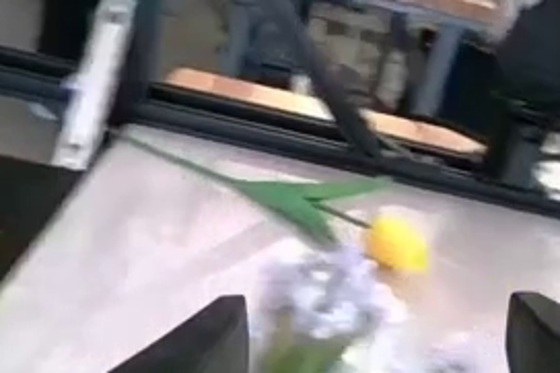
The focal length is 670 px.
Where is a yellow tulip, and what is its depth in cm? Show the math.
Location: (394, 242)
Opposite edges: (365, 243), (425, 243)
Size in the image = 425 − 365 = 60 px
True size ≈ 4.2 cm
Depth = focal length × true size / size in the image = 670 × 4.2 / 60 = 46.9 cm
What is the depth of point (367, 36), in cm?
305.9
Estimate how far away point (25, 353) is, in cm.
33.2
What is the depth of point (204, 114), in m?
0.619
